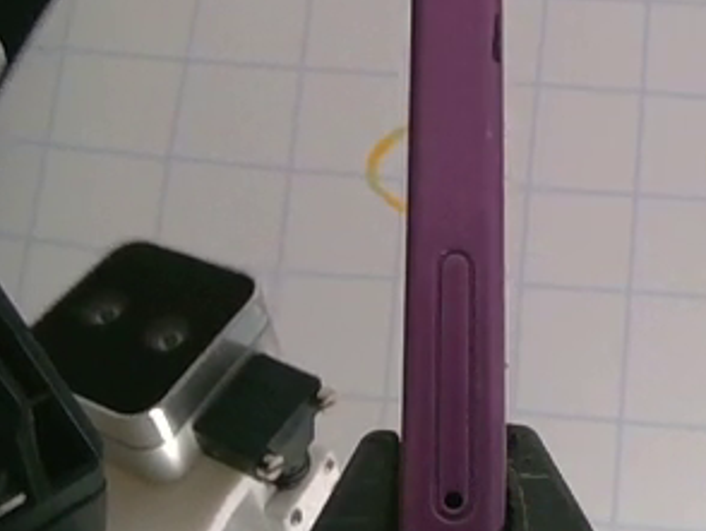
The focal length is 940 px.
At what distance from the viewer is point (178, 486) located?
19.4 cm

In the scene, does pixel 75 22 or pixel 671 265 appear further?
pixel 75 22

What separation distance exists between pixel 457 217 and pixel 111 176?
0.622m

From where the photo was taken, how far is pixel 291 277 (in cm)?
65.4

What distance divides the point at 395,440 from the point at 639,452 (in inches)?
22.75

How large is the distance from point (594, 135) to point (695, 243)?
0.102 m

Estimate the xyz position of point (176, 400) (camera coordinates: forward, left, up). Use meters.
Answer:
(0.191, 0.034, -0.026)

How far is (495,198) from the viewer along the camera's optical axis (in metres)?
0.077

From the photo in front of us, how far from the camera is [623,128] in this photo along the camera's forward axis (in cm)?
64.6

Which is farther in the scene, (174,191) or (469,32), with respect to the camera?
(174,191)

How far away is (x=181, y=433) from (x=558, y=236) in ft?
1.595

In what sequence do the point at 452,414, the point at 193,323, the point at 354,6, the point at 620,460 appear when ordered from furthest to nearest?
the point at 354,6, the point at 620,460, the point at 193,323, the point at 452,414

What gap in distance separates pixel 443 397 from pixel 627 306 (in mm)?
588

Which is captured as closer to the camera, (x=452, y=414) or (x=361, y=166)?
(x=452, y=414)

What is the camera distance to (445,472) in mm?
75

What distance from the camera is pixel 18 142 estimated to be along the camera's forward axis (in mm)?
678

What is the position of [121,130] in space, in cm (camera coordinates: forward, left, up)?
(67.3, 16.3, 9.6)

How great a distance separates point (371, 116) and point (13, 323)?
53.5 cm

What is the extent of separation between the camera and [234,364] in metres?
0.204

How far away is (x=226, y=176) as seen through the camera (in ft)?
2.180

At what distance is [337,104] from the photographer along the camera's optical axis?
66.3cm

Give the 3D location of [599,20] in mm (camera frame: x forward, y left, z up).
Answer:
(654, -178, 176)

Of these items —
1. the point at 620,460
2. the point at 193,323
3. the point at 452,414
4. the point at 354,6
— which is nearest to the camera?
the point at 452,414
